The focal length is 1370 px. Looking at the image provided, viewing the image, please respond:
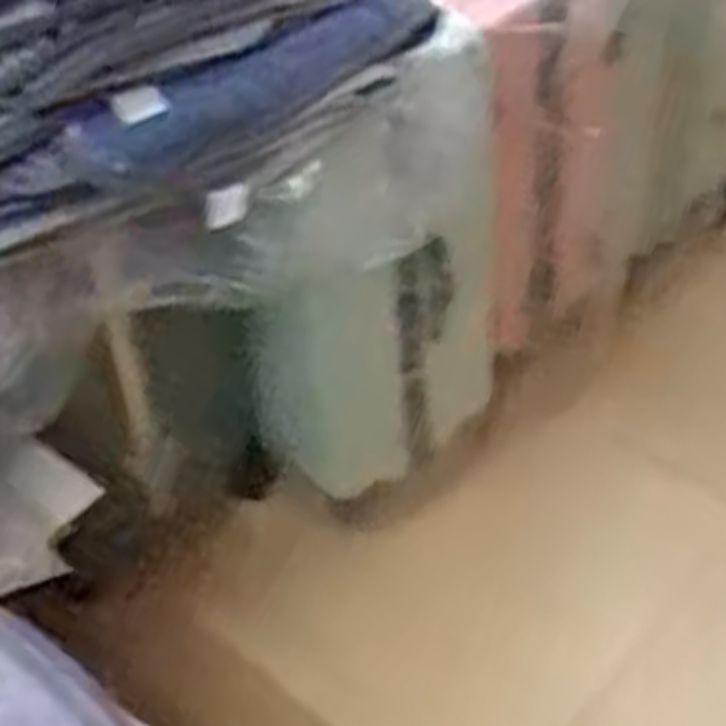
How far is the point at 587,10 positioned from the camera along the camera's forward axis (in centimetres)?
158.8

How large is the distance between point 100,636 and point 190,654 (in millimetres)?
113

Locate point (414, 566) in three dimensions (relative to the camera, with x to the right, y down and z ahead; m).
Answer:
(0.075, 0.301, 2.072)

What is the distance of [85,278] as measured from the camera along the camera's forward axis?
1438 millimetres

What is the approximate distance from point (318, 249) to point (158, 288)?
17.6 centimetres

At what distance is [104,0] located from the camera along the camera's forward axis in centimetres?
120.9

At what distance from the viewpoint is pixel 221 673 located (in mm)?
1690

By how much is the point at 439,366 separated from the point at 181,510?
370 mm

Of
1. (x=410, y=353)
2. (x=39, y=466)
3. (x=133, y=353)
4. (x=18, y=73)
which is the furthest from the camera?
(x=410, y=353)

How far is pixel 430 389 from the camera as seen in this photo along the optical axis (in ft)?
5.870

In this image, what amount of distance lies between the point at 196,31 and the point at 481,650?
1166mm

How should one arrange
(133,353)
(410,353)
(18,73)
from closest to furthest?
(18,73)
(133,353)
(410,353)

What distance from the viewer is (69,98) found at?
1.226m

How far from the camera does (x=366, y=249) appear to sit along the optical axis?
1.404 meters

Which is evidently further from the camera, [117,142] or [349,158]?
[349,158]

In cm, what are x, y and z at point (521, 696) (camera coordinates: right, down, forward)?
(23.4, 49.3, 208.7)

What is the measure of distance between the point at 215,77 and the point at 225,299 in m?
0.266

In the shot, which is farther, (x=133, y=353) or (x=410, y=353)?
(x=410, y=353)

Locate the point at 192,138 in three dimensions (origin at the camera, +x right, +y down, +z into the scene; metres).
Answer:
(-0.158, -0.208, 1.258)

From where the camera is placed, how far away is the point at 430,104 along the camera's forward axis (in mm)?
1350

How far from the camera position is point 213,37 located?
1259mm

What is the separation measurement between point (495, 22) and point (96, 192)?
64.3 centimetres

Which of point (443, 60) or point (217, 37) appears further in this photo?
point (443, 60)
